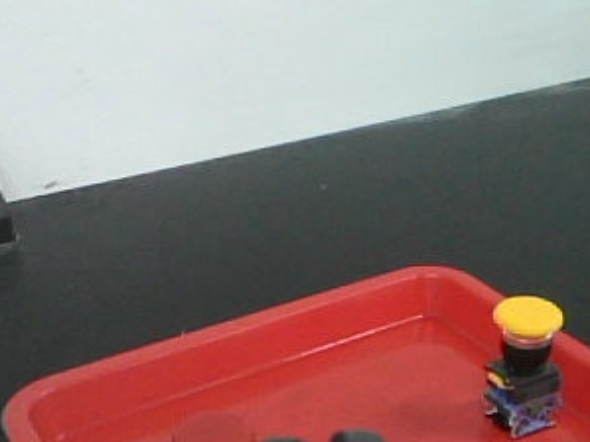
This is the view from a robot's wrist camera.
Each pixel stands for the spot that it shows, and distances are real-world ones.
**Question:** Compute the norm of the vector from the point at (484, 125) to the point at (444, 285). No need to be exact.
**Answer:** about 44 centimetres

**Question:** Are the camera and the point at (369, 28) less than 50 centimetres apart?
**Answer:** no

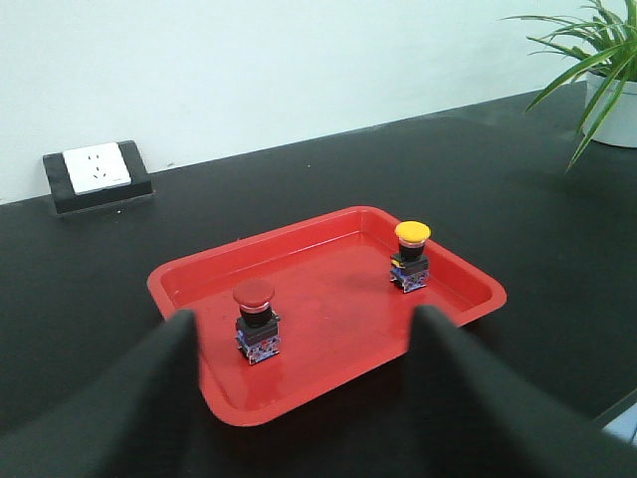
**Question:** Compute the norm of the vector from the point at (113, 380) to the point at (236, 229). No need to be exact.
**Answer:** about 64 centimetres

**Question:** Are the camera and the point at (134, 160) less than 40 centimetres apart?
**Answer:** no

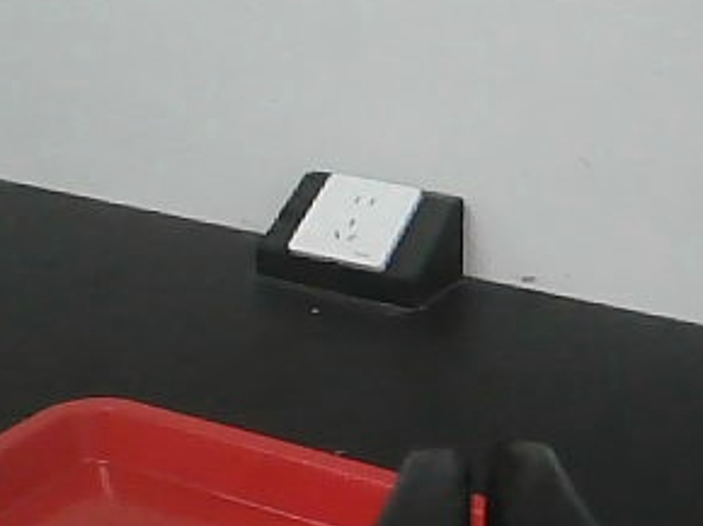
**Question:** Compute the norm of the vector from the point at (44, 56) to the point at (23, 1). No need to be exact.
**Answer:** about 5 centimetres

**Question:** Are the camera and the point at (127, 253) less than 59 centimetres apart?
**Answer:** no

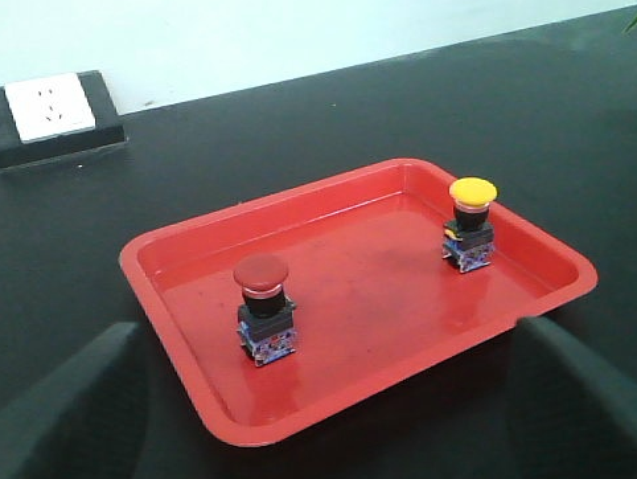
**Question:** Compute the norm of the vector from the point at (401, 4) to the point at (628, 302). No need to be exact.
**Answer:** about 67 centimetres

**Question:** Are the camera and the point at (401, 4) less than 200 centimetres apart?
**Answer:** yes

